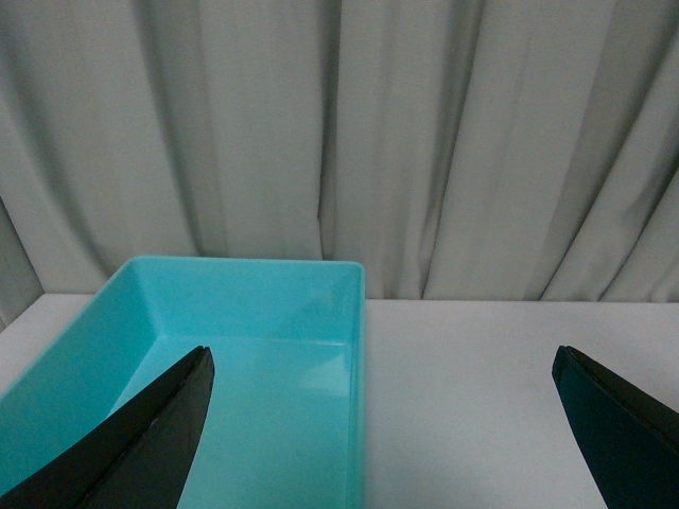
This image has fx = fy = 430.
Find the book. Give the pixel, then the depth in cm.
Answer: I can't tell, because I don't see any book.
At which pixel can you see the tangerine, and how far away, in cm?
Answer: I can't tell, because I don't see any tangerine.
What's the camera's distance to the bin at <255, 349>? Use a full sentence.
Answer: The picture puts the bin at <255, 349> at a depth of 46.9 centimetres.
